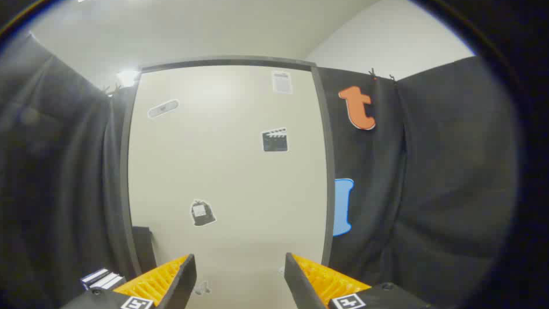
Which sits closer to the camera, pixel [118, 68] or pixel [257, 60], in this frame?
Pixel [257, 60] is nearer the lens.
Tell me: pixel [241, 281] or pixel [360, 66], which is nearer the camera?
Pixel [241, 281] is nearer.
What distance is pixel [266, 218] from the camera at (inches)? A rough figure will do.
Close to 12 in.
Quick one: depth of pixel [219, 85] (inches)? A rough figure will do.
It's 13 in away.
Checking: how far is pixel [177, 250] from my camera right now (inches)? A rough figure will do.
That's 10 in.
How distant is pixel [219, 85] from pixel [177, 250] (inches)? A rough figure will do.
Somewhere around 14 in.
